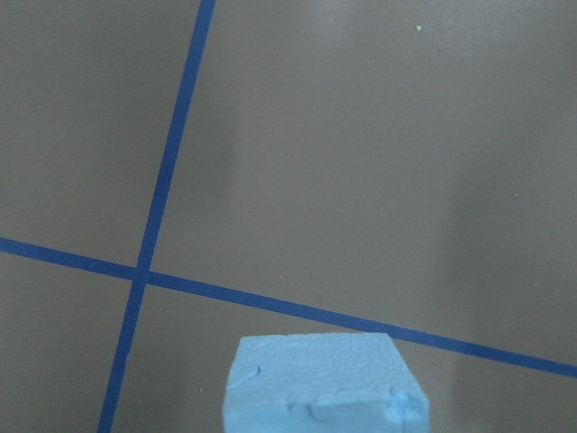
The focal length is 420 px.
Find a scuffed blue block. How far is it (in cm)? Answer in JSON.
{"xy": [349, 382], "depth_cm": 8.8}
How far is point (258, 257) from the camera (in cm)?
31.6
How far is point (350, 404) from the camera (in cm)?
8.2
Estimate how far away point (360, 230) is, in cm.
32.2
